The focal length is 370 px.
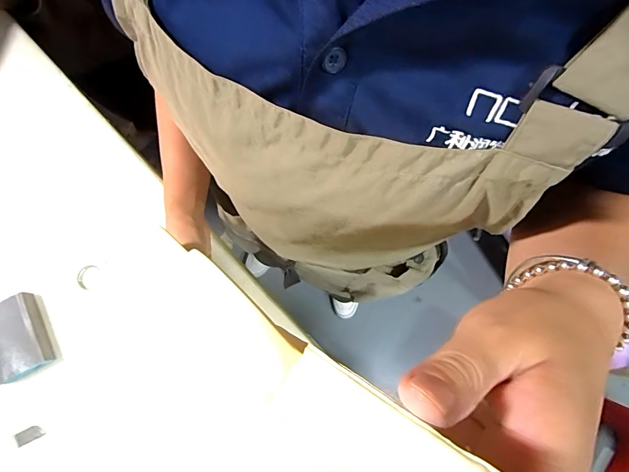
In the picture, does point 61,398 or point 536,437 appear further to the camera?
point 61,398

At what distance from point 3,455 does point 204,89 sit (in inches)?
20.93

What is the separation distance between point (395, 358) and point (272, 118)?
1.160 m

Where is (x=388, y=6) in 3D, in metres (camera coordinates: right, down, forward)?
(0.025, -0.079, 0.130)

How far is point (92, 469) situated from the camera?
428mm

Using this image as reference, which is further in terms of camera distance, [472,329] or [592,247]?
[592,247]

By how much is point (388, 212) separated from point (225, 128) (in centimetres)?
10.2

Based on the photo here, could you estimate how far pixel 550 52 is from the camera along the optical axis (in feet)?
0.471

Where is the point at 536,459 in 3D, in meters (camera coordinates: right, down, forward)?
(0.063, 0.064, 0.112)

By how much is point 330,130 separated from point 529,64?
0.261 feet

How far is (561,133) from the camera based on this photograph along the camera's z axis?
0.505ft

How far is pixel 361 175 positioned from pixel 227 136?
80mm

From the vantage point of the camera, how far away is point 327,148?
0.607 ft

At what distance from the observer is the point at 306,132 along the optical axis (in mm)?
182

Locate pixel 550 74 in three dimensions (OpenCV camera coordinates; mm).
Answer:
(87, -60, 146)

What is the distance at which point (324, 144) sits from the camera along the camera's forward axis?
0.184 m

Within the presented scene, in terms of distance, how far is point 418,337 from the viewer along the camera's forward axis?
4.093 ft

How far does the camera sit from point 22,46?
54.0cm

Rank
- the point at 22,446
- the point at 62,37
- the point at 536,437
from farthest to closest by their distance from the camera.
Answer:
the point at 62,37 → the point at 22,446 → the point at 536,437

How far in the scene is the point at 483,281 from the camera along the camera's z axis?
4.139 ft

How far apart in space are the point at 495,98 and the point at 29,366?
552mm

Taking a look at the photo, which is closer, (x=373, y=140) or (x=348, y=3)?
(x=348, y=3)

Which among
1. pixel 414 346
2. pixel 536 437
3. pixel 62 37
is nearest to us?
pixel 536 437
